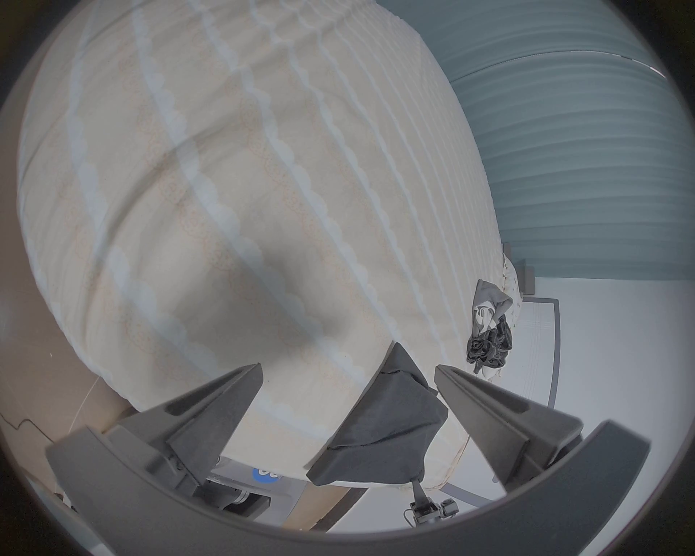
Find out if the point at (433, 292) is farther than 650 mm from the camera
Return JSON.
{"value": false}
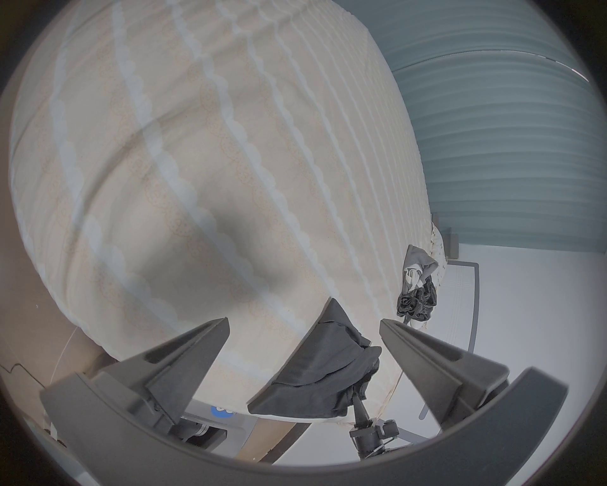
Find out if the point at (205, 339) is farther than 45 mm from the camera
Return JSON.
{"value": true}
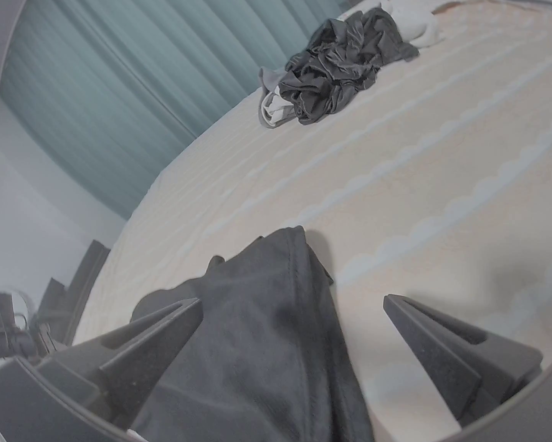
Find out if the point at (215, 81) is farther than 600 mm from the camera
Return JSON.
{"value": true}
